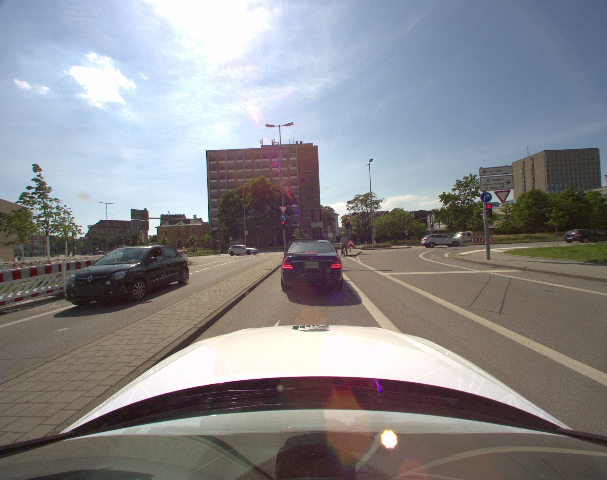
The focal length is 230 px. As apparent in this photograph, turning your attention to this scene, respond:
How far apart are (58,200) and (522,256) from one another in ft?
83.9

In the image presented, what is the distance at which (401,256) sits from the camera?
1782 centimetres

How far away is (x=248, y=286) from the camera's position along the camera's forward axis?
6851 millimetres

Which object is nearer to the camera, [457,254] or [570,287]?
[570,287]

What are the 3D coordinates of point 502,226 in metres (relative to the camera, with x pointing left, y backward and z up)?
(-53.06, -61.83, 3.15)

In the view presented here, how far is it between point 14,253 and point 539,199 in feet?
303

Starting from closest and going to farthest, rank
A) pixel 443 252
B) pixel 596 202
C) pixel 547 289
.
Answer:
pixel 547 289 < pixel 443 252 < pixel 596 202

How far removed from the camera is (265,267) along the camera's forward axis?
11.9 meters

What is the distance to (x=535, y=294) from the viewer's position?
5.85m

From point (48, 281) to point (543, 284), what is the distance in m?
21.0

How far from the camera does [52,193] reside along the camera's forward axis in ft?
38.9

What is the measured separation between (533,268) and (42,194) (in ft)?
75.4

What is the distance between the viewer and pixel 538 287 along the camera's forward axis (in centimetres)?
656

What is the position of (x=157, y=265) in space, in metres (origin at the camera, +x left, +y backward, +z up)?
(4.78, -7.25, -0.86)

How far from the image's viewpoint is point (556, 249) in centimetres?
1416

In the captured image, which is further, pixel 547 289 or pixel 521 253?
pixel 521 253

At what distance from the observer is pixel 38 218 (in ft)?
38.0

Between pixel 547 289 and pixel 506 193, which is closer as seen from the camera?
pixel 547 289

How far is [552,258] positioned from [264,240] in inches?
2099

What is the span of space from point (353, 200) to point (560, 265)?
217ft

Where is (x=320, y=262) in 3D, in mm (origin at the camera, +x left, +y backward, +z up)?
(-353, -6144, -624)

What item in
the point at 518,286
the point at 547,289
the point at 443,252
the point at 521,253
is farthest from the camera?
the point at 443,252

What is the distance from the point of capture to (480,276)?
8.65 m
